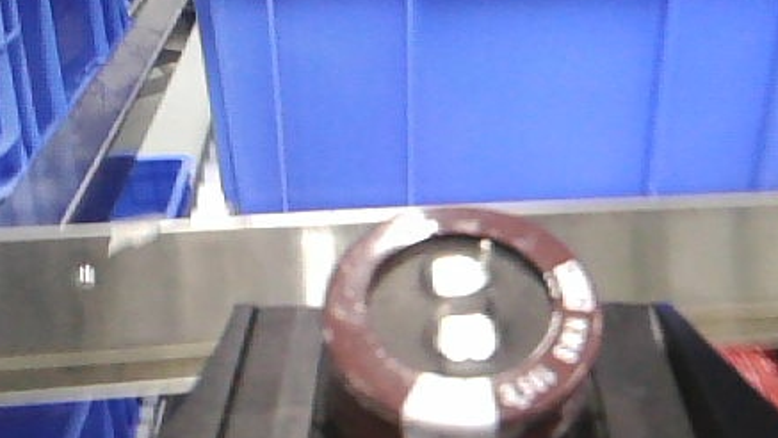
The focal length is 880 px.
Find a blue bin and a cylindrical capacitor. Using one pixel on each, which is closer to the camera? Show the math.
Blue bin: pixel (435, 29), depth ≈ 43.9 cm
Cylindrical capacitor: pixel (465, 323), depth ≈ 9.0 cm
Compare the depths: 9.0 < 43.9
Closer to the camera: cylindrical capacitor
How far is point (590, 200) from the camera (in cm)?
48.3
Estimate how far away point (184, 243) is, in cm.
45.5
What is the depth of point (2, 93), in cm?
50.1
